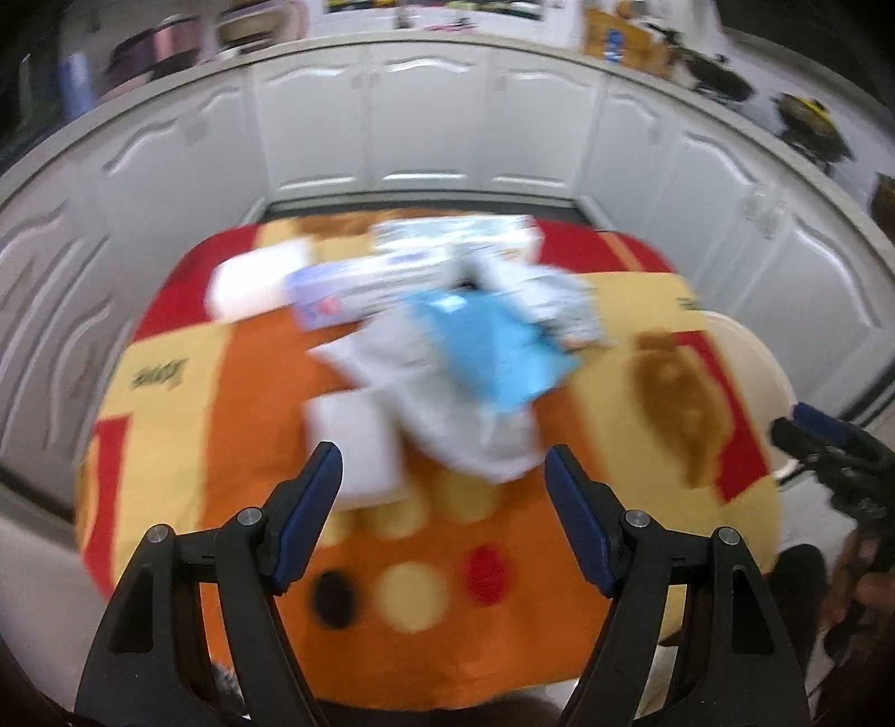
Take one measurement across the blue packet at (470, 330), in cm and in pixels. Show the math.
True span ≈ 6.9 cm
Edges: (428, 293), (542, 394)
Span in pixels = √((542 - 428)² + (394 - 293)²) = 152 px
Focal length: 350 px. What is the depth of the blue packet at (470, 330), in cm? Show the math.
Distance = focal length × true span / span in pixels = 350 × 6.9 / 152 = 15.9 cm
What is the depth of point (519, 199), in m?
1.397
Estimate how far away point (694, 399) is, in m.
0.226
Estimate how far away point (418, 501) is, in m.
0.176
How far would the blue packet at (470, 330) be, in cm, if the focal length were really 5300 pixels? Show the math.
Distance = focal length × true span / span in pixels = 5300 × 6.9 / 152 = 240.6 cm
